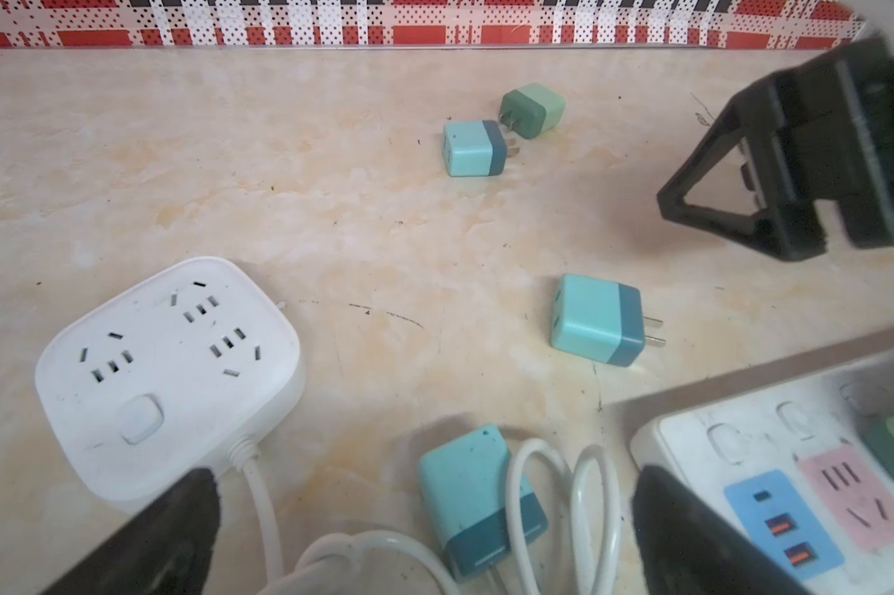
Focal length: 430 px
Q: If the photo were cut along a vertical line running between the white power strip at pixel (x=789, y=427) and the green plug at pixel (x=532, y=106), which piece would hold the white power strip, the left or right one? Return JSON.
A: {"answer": "right"}
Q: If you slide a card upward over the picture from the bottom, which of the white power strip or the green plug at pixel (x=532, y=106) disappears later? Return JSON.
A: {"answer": "the green plug"}
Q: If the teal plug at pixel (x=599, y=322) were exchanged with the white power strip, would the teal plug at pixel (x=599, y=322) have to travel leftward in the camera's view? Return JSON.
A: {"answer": "no"}
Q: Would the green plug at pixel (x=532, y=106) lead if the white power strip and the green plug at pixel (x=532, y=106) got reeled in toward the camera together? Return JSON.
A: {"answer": "no"}
